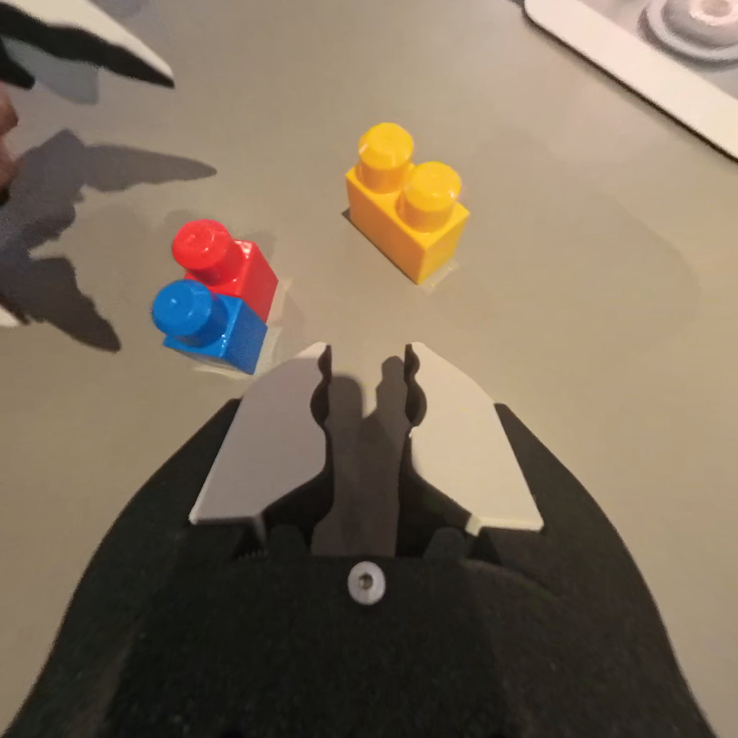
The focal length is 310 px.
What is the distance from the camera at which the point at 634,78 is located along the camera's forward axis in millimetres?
219

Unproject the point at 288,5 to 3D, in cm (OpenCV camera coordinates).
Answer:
(-6.7, -30.3, 25.9)

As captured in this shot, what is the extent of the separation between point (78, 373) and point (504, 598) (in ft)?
0.798

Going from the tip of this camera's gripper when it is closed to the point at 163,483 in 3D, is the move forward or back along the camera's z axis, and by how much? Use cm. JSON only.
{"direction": "back", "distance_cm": 7.6}

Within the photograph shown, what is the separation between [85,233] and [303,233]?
0.151 m

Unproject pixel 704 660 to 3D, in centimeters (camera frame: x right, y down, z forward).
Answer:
(15.1, 13.1, 13.9)

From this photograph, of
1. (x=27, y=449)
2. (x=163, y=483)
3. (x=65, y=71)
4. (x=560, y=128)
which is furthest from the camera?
(x=560, y=128)

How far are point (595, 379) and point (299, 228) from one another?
0.202m

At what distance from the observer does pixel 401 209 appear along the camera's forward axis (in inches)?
6.15

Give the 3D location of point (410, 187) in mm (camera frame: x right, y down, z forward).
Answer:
(19, -84, 142)

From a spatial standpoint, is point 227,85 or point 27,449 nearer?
point 27,449

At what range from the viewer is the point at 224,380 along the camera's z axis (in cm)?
18.3

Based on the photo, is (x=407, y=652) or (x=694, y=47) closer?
(x=407, y=652)

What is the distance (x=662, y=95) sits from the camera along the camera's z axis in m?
0.214

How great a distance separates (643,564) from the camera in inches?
5.89

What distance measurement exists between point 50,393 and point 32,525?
7.2 centimetres

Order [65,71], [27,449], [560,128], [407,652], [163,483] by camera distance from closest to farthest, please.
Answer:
[407,652], [163,483], [65,71], [27,449], [560,128]

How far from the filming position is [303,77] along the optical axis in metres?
0.239

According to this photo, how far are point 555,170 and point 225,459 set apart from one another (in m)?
0.260

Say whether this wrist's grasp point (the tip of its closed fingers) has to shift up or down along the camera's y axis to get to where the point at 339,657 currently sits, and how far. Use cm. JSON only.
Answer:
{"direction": "down", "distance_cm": 4.8}

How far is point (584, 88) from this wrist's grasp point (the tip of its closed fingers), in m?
0.261

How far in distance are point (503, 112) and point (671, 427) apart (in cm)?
23.1

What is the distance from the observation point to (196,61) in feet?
0.812

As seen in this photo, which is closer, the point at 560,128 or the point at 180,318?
the point at 180,318

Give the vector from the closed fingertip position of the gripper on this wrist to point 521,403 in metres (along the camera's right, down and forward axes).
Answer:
(0.085, 0.028, 0.028)

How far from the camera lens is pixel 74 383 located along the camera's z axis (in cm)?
18.6

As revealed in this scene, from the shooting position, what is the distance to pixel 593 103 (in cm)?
22.0
